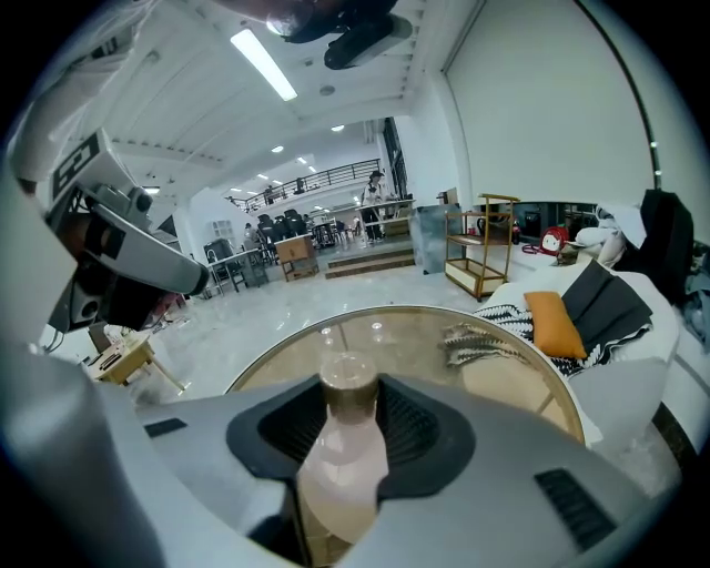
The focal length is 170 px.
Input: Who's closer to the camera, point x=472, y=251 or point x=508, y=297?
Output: Point x=508, y=297 is nearer the lens.
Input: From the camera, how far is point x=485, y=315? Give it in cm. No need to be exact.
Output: Depth: 69 centimetres.
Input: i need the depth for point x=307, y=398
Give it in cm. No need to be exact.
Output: Close to 8 centimetres.
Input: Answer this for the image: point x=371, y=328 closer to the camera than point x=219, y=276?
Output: Yes.
